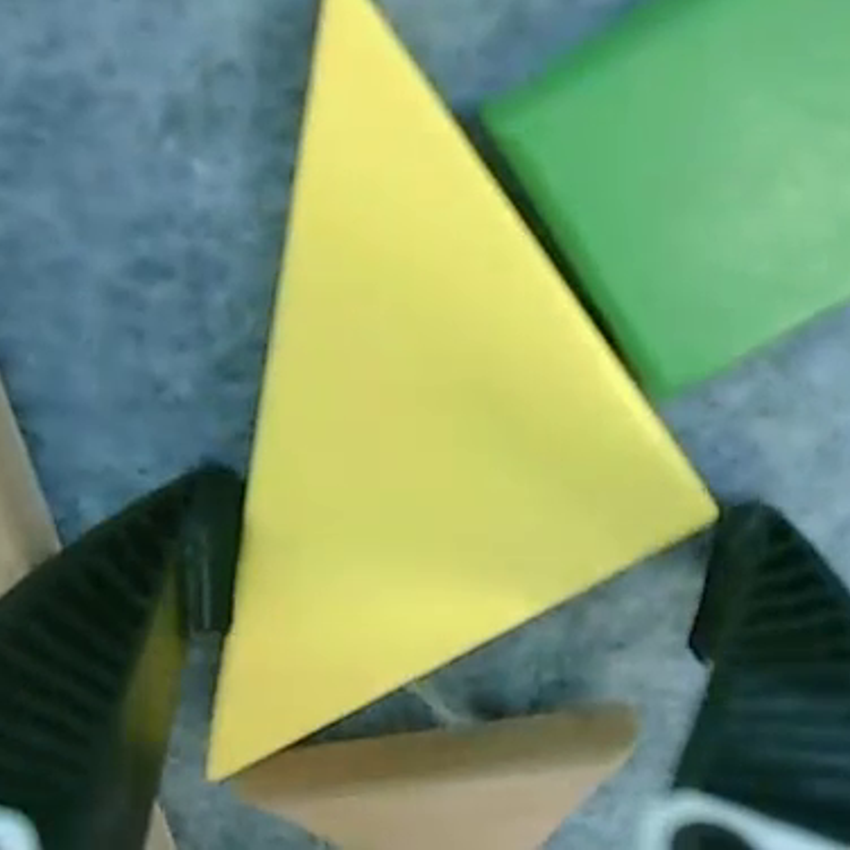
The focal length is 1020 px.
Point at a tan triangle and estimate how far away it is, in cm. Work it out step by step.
Location: (421, 785)
Edge pixels: (283, 816), (615, 770)
Apparent size = √((615 - 283)² + (816 - 770)²) = 335 px
True size ≈ 4.0 cm
Distance from the camera = focal length · true size / apparent size = 1020 · 4.0 / 335 = 12.2 cm
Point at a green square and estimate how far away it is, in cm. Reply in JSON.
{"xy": [735, 141], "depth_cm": 9.1}
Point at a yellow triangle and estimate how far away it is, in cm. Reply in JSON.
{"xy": [430, 396], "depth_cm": 9.9}
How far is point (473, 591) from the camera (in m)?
0.10
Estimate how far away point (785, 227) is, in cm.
9.4
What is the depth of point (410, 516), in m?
0.10
